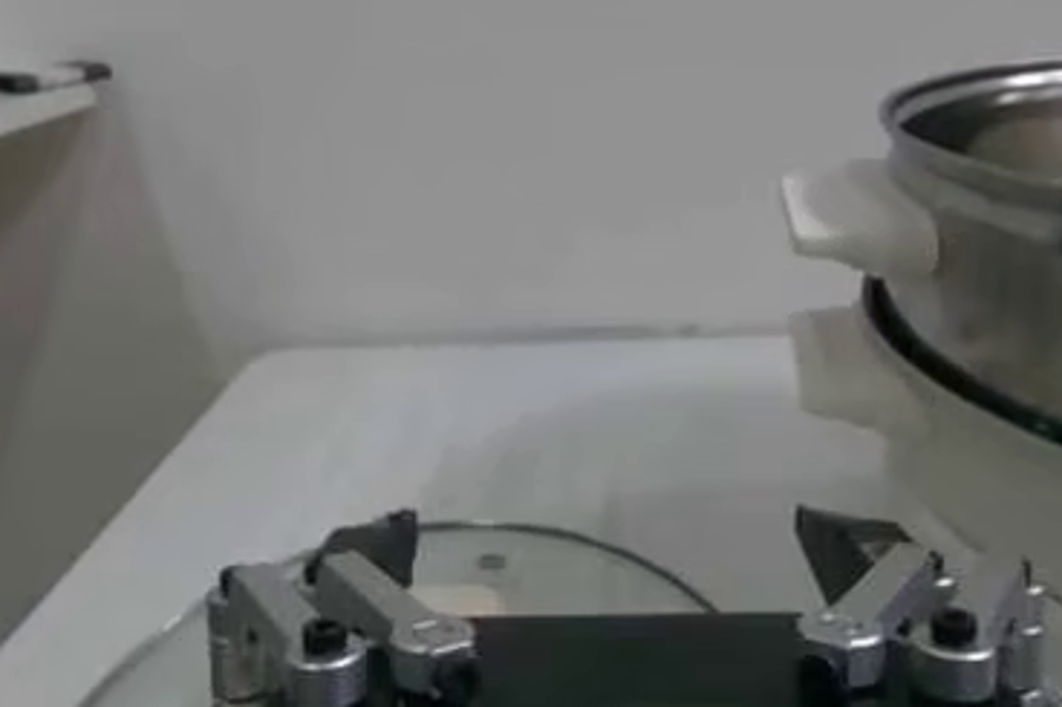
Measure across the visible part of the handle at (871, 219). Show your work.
Actual span ≈ 4.7 cm
Endpoints: (789, 219), (933, 219)
Apparent span = 933 - 789 = 144 px
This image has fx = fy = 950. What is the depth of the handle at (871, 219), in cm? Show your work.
Distance = focal length × actual span / apparent span = 950 × 4.7 / 144 = 31.0 cm
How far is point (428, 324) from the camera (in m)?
0.732
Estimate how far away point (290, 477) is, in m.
0.562
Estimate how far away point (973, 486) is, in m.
0.307
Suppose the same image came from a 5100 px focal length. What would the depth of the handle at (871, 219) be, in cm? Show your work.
Distance = focal length × actual span / apparent span = 5100 × 4.7 / 144 = 166.5 cm
